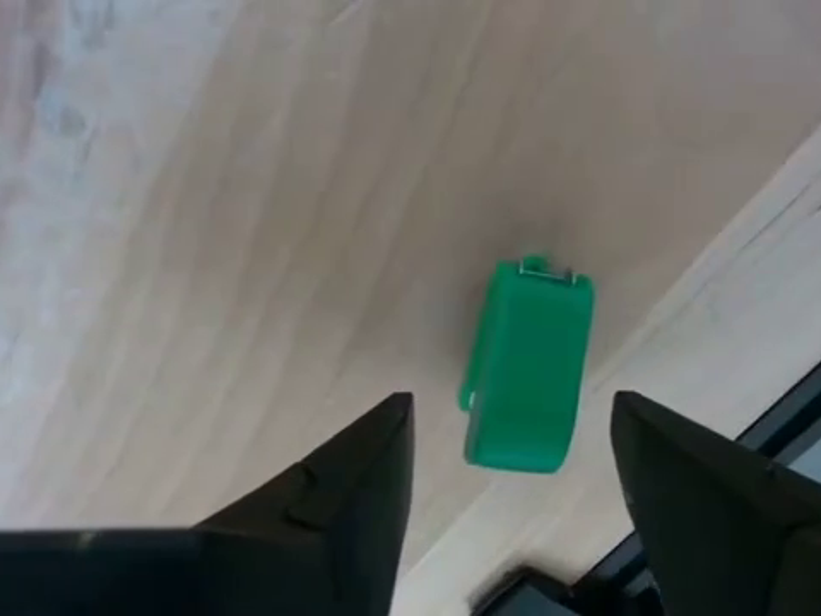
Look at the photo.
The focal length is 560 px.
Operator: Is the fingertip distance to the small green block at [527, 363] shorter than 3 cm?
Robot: Yes.
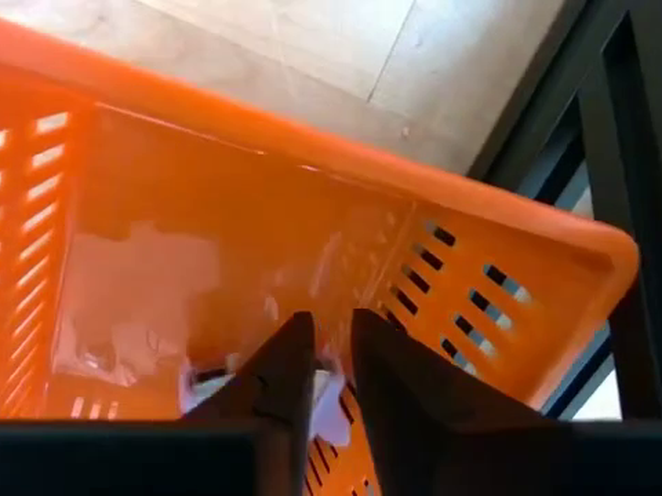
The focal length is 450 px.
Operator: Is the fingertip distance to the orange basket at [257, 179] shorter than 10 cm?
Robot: Yes.
